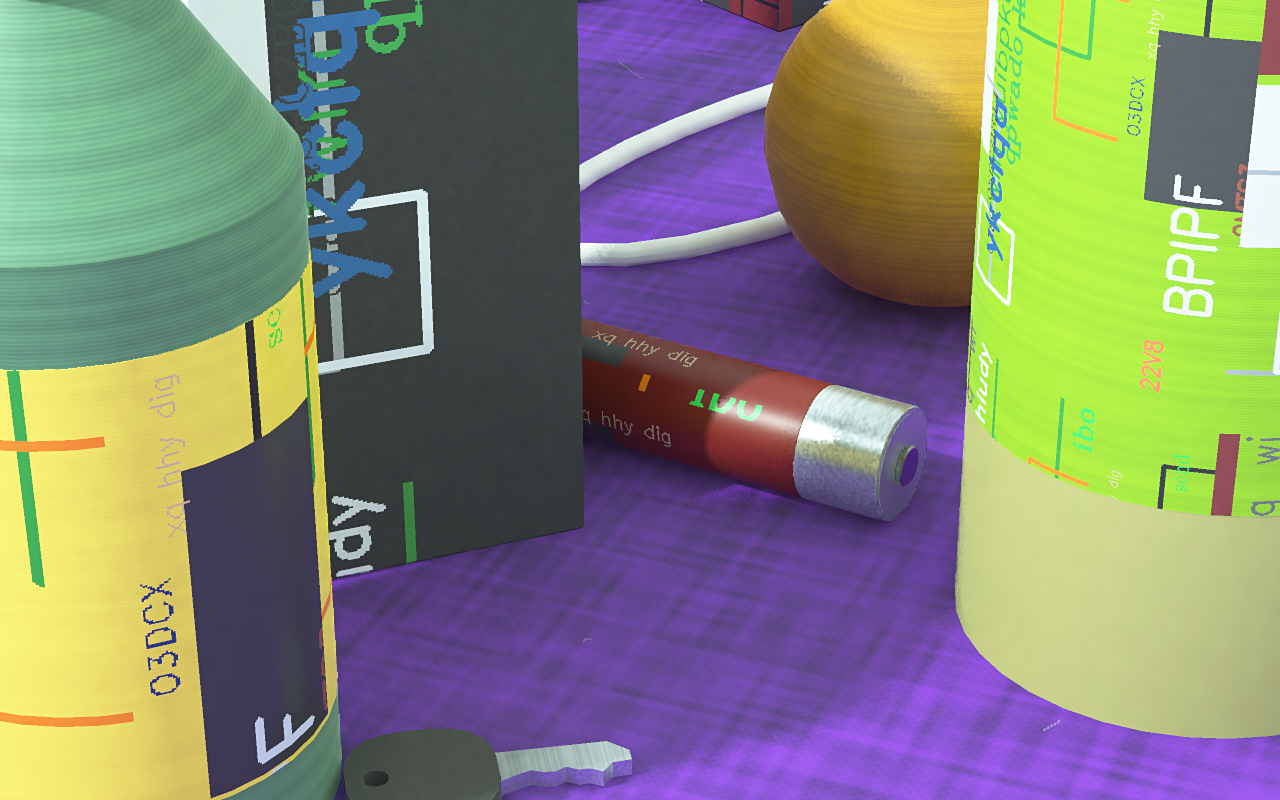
Relative to the camera, the spot at pixel (1018, 191) sits at a depth of 41.5 cm.
Of the key near (470, 766) and the battery near (752, 422), the one farther from the camera is the battery.
The distance from the key near (470, 766) to the spot at pixel (820, 223) is 16.5 cm.
